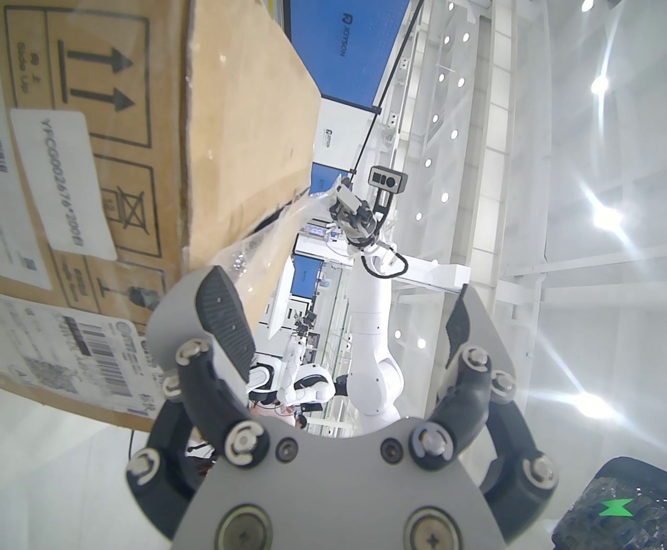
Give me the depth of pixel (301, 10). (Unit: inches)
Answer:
approximately 76.8 inches
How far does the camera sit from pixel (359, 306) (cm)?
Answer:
approximately 55.9 centimeters
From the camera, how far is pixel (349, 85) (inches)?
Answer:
approximately 103.1 inches
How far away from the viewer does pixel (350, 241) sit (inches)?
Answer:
approximately 19.6 inches
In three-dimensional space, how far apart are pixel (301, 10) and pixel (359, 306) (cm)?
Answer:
approximately 271.7 centimeters
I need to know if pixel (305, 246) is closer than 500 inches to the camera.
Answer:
yes
